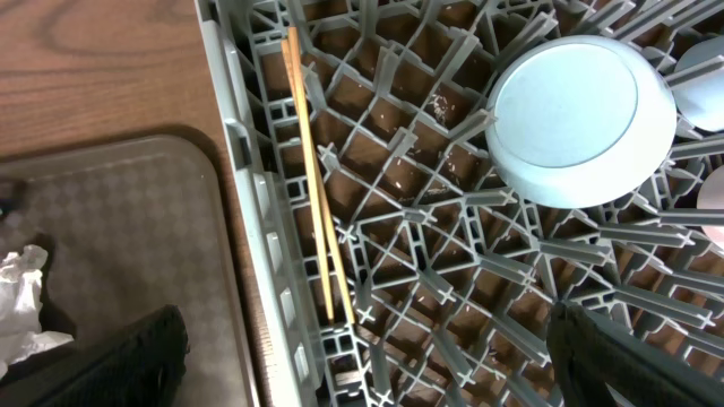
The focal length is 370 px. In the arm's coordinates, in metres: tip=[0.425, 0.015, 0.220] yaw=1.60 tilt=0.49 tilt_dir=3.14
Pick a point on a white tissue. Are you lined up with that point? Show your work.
White tissue: pixel (24, 340)
Spot straight below the gripper: (356, 259)
Offset right in the image ≈ -0.276 m
Offset up in the image ≈ -0.069 m
Image right, in the arm's axes = (cos(yaw), sin(yaw)) = (cos(1.60), sin(1.60)) = (-0.029, 1.000)
Image up, in the arm's axes = (-sin(yaw), cos(yaw)) = (-1.000, -0.029)
Move = offset right × image right + offset up × image up = -0.276 × (-0.029, 1.000) + (-0.069) × (-1.000, -0.029) = (0.077, -0.274) m
Goal = tip + move = (0.425, 0.015) + (0.077, -0.274) = (0.502, -0.259) m
Length of the move = √(0.077² + (-0.274)²) = 0.285 m
Lined up (within 0.02 m)? 0.285 ≥ 0.02, so no
